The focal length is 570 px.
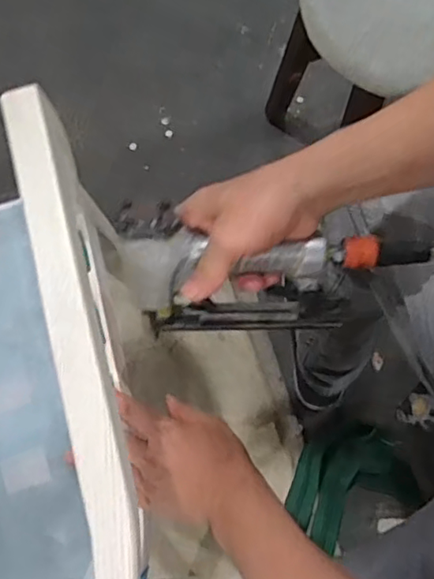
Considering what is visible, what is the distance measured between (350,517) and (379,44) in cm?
71.5

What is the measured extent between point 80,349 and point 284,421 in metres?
0.63

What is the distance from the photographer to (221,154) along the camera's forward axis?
110.3 centimetres

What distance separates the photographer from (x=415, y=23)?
2.097 feet

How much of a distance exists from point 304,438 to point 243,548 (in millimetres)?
525

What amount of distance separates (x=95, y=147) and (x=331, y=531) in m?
0.79

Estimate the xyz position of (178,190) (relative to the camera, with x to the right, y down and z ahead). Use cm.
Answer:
(-7.3, -19.3, 110.4)

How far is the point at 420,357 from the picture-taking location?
0.53 metres

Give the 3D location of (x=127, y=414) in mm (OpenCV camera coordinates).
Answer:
(-86, 120, 557)

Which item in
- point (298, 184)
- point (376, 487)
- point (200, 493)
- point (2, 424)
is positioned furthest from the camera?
point (376, 487)

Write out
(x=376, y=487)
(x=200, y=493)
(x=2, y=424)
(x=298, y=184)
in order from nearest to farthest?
(x=298, y=184), (x=200, y=493), (x=2, y=424), (x=376, y=487)

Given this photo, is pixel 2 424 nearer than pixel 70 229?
No

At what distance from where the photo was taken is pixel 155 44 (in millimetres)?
1115

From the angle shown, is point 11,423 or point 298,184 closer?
point 298,184

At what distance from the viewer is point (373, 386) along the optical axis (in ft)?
3.10

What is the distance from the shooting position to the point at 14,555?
0.55 metres

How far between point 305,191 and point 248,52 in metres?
0.83

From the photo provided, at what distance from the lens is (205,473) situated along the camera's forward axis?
1.615 feet

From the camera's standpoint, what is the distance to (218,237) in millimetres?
430

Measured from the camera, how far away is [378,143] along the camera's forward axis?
1.299 feet

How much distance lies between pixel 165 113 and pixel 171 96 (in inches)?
1.48

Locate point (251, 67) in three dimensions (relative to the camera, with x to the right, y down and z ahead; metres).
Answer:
(0.069, -0.444, 1.127)

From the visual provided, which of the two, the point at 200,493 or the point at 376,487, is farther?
the point at 376,487
